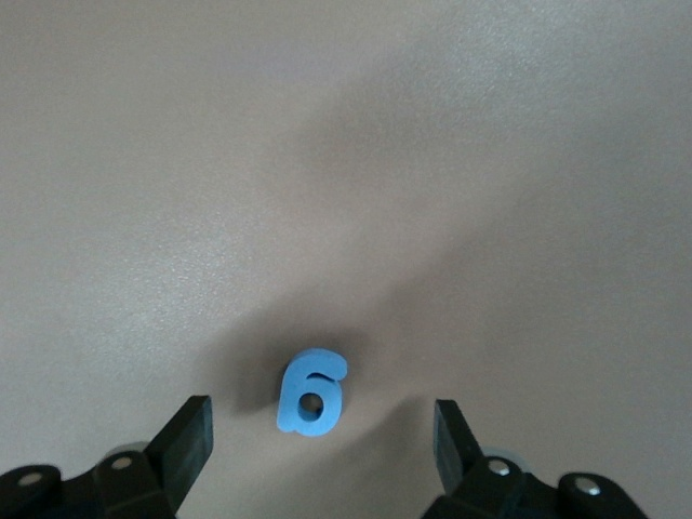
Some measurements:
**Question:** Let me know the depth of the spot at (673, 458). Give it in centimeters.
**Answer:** It's 17.0 cm away.

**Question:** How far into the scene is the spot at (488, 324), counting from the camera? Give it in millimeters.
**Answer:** It's about 163 mm away.

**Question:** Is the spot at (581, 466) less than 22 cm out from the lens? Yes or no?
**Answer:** yes

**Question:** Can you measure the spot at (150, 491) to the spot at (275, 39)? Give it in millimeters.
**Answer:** Just about 145 mm.

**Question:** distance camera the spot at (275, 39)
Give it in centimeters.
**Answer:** Around 14.9 cm.

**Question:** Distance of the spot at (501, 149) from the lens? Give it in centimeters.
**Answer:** That's 15.4 cm.

